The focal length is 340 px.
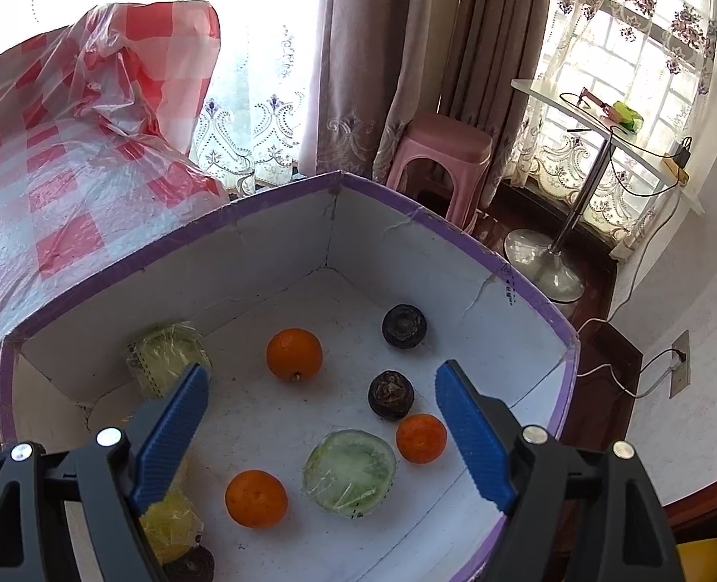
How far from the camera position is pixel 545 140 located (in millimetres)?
1361

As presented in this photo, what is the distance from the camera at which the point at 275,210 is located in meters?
0.261

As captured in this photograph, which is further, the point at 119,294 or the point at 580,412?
the point at 580,412

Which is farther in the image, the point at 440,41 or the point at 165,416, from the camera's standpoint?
the point at 440,41

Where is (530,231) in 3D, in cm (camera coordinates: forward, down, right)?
(149.3, -27.6, 83.8)

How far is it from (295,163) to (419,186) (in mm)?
544

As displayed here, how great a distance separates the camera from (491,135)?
123.1 centimetres

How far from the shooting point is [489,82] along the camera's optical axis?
110.7 cm

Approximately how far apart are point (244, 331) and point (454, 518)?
0.790ft

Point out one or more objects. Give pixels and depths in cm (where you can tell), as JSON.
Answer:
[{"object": "small white table", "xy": [603, 124]}, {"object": "pink stool", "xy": [442, 146], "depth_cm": 96.6}]

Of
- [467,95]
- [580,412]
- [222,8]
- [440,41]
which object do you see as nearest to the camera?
[222,8]

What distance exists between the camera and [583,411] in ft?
3.016

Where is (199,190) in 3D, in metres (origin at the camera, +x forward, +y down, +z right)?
(0.240, -0.079, -0.123)

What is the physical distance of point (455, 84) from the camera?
47.85 inches

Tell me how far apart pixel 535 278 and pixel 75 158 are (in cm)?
148.2

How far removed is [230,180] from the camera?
1074mm

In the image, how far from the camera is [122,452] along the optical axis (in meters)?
0.060

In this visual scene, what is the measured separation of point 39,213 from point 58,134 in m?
0.229
